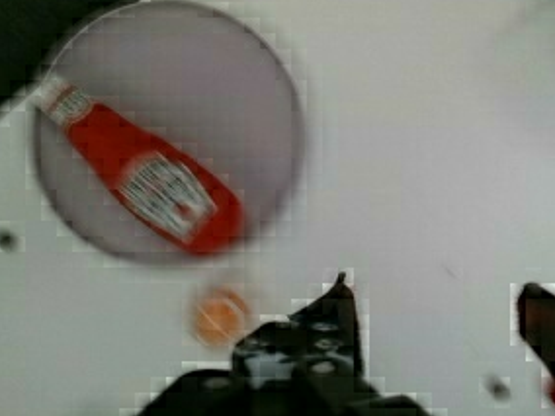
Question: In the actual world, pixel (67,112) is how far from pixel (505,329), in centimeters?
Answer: About 46.7 cm apart.

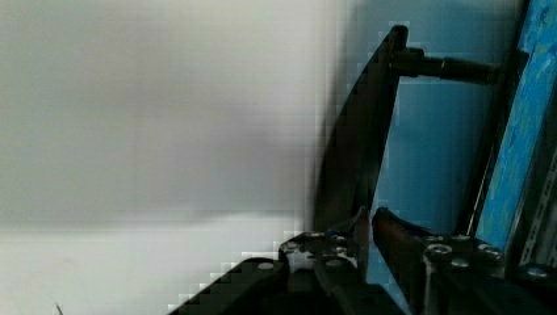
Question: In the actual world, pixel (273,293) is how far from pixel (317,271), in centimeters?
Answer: About 1.3 cm apart.

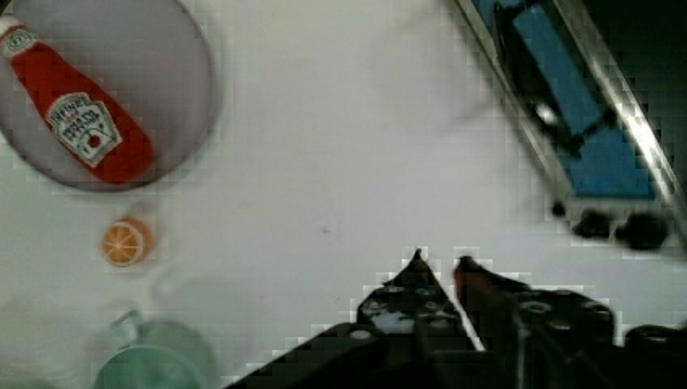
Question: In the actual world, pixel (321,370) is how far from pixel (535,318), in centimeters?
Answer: About 6.3 cm apart.

